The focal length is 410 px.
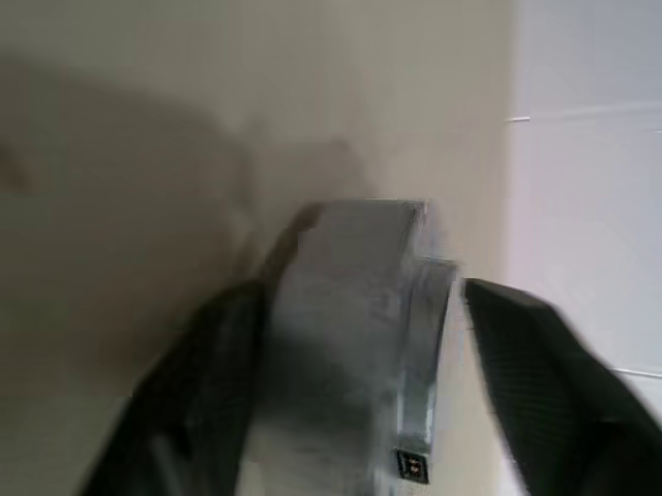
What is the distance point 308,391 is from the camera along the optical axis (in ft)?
0.274

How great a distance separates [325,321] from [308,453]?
29 millimetres

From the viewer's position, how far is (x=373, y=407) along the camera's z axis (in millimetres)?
82

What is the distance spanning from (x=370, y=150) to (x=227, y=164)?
0.076 metres

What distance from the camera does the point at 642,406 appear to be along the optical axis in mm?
61

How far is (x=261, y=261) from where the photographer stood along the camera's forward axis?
10.1 centimetres

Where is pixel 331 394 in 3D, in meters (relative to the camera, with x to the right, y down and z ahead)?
(0.000, 0.029, 0.083)

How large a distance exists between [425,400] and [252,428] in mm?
39

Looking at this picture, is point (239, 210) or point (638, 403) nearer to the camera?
point (638, 403)

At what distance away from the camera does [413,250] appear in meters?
0.099

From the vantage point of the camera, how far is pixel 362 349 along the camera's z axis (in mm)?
82

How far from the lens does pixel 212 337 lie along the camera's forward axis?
71 millimetres

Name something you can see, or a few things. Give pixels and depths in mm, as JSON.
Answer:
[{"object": "grey side wall", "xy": [352, 341], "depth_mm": 83}]

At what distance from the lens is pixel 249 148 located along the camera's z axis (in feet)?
0.314

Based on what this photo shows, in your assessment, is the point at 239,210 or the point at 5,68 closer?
the point at 5,68

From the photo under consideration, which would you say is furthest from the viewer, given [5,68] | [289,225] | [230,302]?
[289,225]

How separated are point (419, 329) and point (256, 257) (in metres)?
0.042

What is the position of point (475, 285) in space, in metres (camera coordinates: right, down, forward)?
(0.033, 0.008, 0.094)
